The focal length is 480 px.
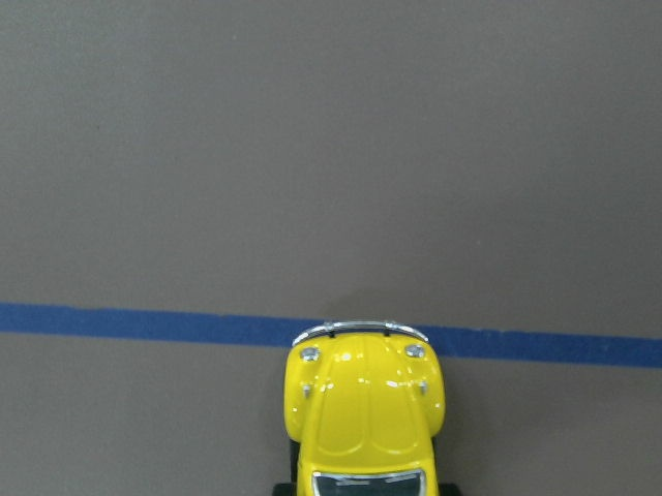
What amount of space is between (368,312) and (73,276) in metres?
0.102

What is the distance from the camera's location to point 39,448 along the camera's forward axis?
0.528 ft

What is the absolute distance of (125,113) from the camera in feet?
0.550

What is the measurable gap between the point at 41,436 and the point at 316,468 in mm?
102

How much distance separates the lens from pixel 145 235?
165mm

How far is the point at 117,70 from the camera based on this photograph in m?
0.168

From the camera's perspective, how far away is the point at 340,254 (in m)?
0.166

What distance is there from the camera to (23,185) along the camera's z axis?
6.52 inches

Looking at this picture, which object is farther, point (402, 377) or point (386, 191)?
point (386, 191)

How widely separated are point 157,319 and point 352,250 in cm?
7.1

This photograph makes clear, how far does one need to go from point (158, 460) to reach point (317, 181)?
0.357ft

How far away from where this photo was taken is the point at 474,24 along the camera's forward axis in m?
0.171

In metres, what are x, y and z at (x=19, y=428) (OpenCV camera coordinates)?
(-0.105, 0.060, 0.161)

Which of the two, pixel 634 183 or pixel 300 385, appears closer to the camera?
pixel 300 385

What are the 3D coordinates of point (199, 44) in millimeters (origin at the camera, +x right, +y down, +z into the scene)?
(-47, -72, 169)

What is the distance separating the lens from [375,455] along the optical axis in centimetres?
12.1

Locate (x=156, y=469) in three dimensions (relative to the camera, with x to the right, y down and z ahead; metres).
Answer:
(-0.059, 0.074, 0.161)

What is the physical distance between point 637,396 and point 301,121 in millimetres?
150

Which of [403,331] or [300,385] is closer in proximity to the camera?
[300,385]

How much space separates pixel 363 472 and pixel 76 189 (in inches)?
5.18

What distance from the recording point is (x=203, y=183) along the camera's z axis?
16.7 centimetres
